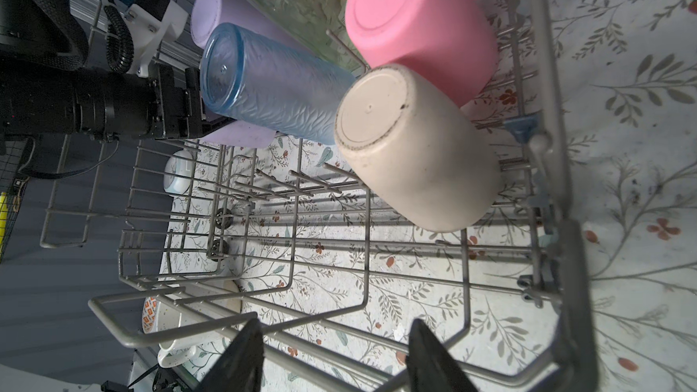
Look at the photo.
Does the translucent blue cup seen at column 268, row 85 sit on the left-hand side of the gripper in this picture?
yes

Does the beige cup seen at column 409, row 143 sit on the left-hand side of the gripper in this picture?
no

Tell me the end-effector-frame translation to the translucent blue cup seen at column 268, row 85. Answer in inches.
left 2.0 in, up 2.1 in and forward 6.3 in

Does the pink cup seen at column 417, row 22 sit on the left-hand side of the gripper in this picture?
no

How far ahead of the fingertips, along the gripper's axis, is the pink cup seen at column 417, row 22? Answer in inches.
3.9 in

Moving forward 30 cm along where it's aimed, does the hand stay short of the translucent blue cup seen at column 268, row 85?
no

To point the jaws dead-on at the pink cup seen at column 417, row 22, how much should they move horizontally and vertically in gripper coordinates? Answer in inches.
right 1.8 in and up 3.7 in

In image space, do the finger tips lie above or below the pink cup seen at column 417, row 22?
below

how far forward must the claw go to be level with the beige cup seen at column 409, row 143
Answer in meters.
0.059 m

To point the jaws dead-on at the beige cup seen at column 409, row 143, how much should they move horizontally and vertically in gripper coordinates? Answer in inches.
right 1.4 in and up 1.8 in

